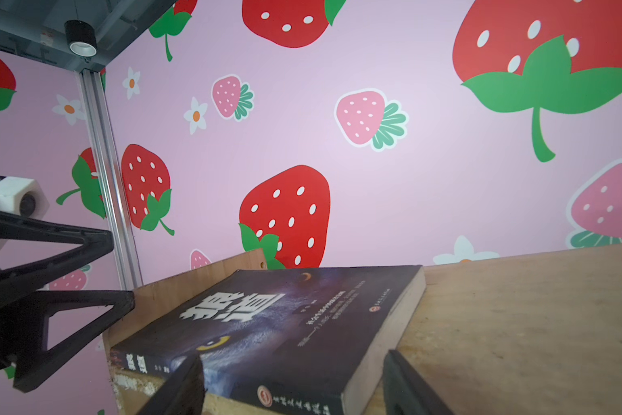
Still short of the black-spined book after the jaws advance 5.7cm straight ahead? no
